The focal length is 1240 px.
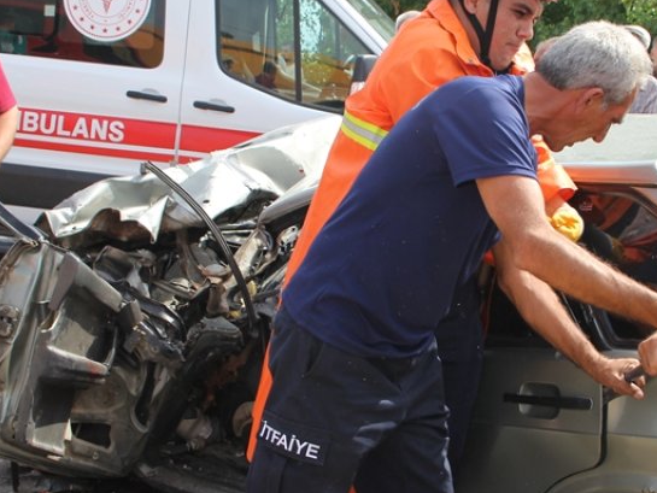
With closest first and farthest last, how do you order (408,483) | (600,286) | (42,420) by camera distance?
(600,286)
(408,483)
(42,420)

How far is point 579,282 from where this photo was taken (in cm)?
259

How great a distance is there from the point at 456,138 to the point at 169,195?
70.0 inches

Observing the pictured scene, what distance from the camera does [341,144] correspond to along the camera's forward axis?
3.44 m

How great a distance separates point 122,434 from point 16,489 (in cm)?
68

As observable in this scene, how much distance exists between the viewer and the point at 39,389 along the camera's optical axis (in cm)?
384

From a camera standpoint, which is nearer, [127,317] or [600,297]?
[600,297]

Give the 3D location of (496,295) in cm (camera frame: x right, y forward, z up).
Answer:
(47, 348, -14)

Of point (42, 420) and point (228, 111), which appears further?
point (228, 111)

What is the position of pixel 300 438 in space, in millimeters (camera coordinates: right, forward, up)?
(-63, 2867, -440)

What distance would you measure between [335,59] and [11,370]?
387 cm

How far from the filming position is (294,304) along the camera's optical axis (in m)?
2.95

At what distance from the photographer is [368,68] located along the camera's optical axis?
632 cm

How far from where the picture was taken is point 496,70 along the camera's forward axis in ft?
11.5

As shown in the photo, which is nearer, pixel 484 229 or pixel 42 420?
pixel 484 229

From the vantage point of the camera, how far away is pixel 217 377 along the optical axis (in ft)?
14.0

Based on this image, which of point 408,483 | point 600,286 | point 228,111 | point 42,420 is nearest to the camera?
point 600,286

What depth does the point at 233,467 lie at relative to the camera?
4155 mm

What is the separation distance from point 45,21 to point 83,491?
3.81 metres

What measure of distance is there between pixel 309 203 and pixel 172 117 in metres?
3.33

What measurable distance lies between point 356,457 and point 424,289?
42 cm

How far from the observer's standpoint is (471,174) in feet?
8.77

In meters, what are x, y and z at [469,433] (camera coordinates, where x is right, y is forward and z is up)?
(0.39, 3.45, -0.52)
